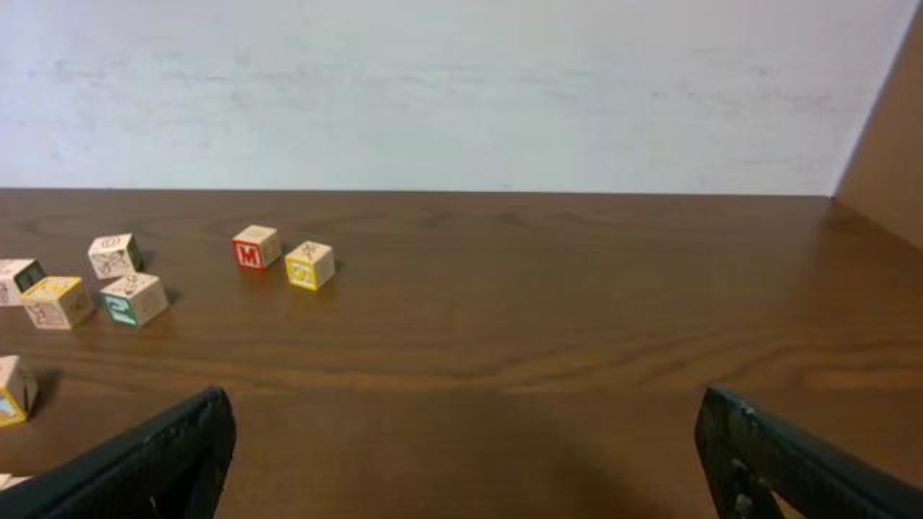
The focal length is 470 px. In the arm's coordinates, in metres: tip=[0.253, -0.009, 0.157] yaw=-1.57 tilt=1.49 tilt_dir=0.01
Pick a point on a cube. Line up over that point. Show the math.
Cube: at (133, 296)
Spot straight below the gripper: below the image
Gap right in the image: about -0.252 m
Gap up in the image: about 0.227 m
Image right, in the arm's axes = (cos(yaw), sin(yaw)) = (cos(-1.57), sin(-1.57)) = (0.001, -1.000)
Image up, in the arm's axes = (-sin(yaw), cos(yaw)) = (1.000, 0.001)
Move = gap right * image right + gap up * image up = -0.252 * (0.001, -1.000) + 0.227 * (1.000, 0.001) = (0.227, 0.252) m
New position = tip + move = (0.253, -0.009) + (0.227, 0.252) = (0.480, 0.243) m
Length of the move = sqrt(0.227^2 + 0.252^2) = 0.339 m
Lined up before the move (within 0.02 m)? 0.339 >= 0.02, so no
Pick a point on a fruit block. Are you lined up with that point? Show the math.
Fruit block: at (59, 307)
Spot straight below the gripper: below the image
Gap right in the image: about -0.307 m
Gap up in the image: about 0.220 m
Image right, in the arm's axes = (cos(yaw), sin(yaw)) = (cos(-1.57), sin(-1.57)) = (0.001, -1.000)
Image up, in the arm's axes = (-sin(yaw), cos(yaw)) = (1.000, 0.001)
Move = gap right * image right + gap up * image up = -0.307 * (0.001, -1.000) + 0.220 * (1.000, 0.001) = (0.220, 0.307) m
New position = tip + move = (0.253, -0.009) + (0.220, 0.307) = (0.473, 0.298) m
Length of the move = sqrt(0.220^2 + 0.307^2) = 0.378 m
Lined up (within 0.02 m)? 0.378 >= 0.02, so no
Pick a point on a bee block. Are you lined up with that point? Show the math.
Bee block: at (113, 253)
Spot straight below the gripper: below the image
Gap right in the image: about -0.308 m
Gap up in the image: about 0.289 m
Image right, in the arm's axes = (cos(yaw), sin(yaw)) = (cos(-1.57), sin(-1.57)) = (0.001, -1.000)
Image up, in the arm's axes = (-sin(yaw), cos(yaw)) = (1.000, 0.001)
Move = gap right * image right + gap up * image up = -0.308 * (0.001, -1.000) + 0.289 * (1.000, 0.001) = (0.289, 0.308) m
New position = tip + move = (0.253, -0.009) + (0.289, 0.308) = (0.542, 0.299) m
Length of the move = sqrt(0.289^2 + 0.308^2) = 0.422 m
Lined up (within 0.02 m)? 0.422 >= 0.02, so no
